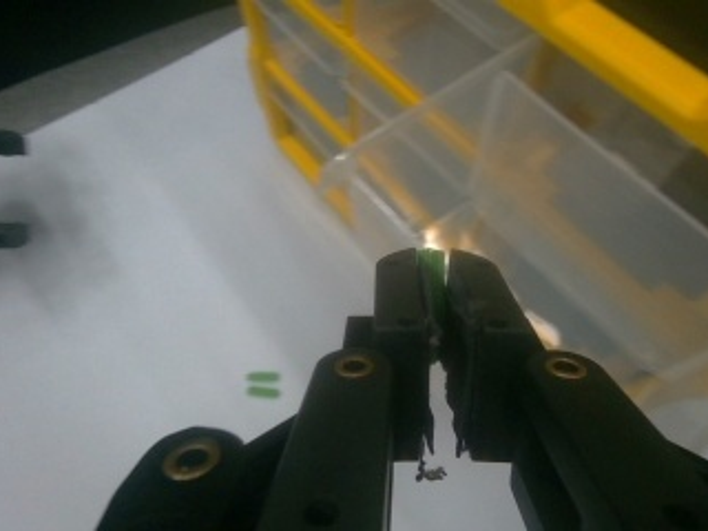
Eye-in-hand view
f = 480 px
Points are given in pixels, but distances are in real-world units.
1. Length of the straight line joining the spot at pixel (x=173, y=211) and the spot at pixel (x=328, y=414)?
0.471 meters
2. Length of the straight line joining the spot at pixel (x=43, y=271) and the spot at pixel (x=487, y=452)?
0.500 meters
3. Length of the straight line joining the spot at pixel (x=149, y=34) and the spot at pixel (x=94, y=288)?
1.243 meters
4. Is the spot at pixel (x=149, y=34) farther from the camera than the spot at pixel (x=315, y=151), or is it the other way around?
the spot at pixel (x=149, y=34)
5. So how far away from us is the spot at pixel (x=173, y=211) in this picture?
0.493 meters
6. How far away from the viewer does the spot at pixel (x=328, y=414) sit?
0.062 meters
